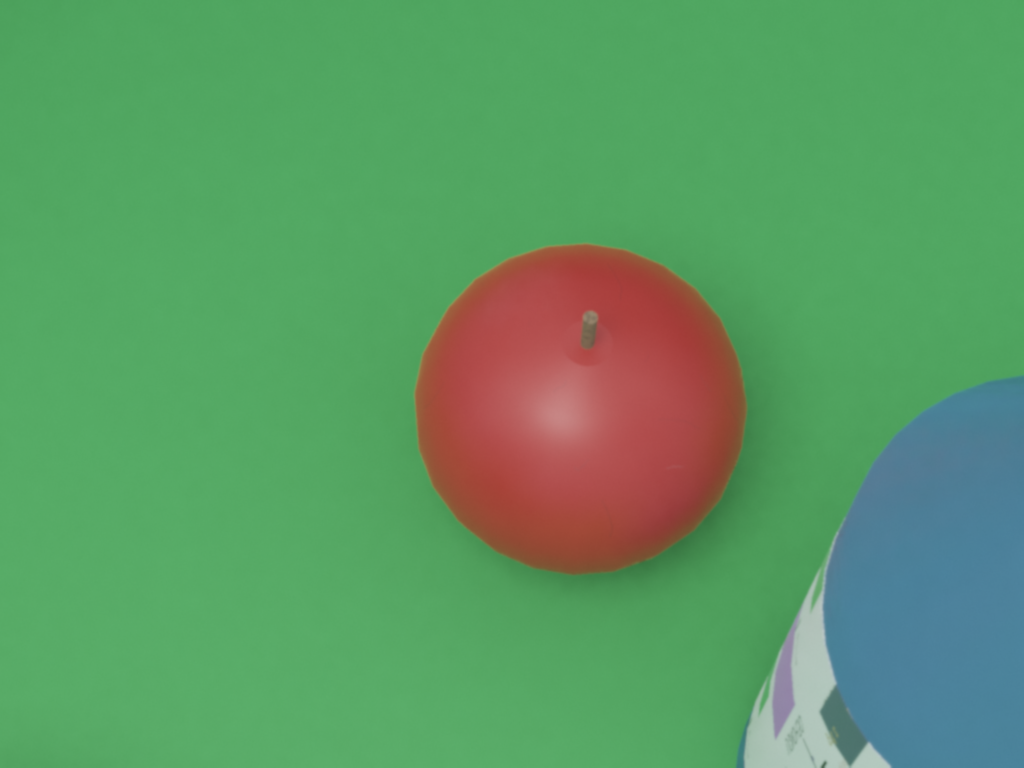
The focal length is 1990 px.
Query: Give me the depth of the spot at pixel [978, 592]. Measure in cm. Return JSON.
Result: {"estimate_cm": 23.9}
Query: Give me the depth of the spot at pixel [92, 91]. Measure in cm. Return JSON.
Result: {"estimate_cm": 43.0}
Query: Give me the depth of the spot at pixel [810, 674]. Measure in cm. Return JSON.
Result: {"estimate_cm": 28.7}
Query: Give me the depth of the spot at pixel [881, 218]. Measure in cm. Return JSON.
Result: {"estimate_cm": 42.1}
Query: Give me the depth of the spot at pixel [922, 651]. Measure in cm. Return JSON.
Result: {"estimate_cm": 24.8}
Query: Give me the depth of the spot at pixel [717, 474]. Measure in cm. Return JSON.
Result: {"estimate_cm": 35.6}
